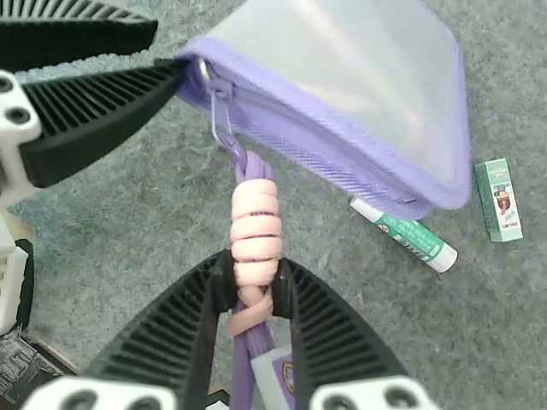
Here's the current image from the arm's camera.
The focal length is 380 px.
The spot at pixel <224, 331> appears at a camera distance of 270 mm.
Behind the spot at pixel <251, 266>, at a greater camera distance, sits the spot at pixel <430, 289>, by 158 mm.
The depth of the spot at pixel <497, 217> exceeds that of the spot at pixel <134, 96> by 141 mm.
Measured in 3D, the distance from the spot at pixel <251, 266> to the spot at pixel <513, 393> is 264 mm.
The distance from the camera to the spot at pixel <513, 393> is 279 mm.
